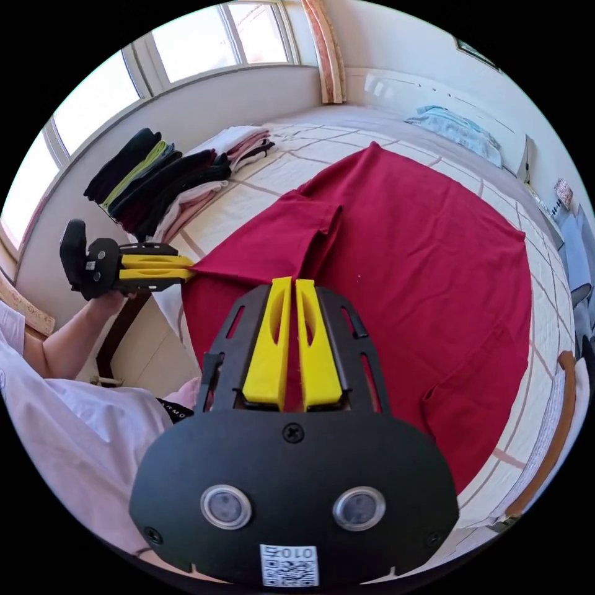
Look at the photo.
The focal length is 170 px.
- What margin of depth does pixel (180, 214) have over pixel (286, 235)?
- 4.1in
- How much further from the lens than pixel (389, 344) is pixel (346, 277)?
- 1.6in
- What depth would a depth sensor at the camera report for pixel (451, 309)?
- 7.4in
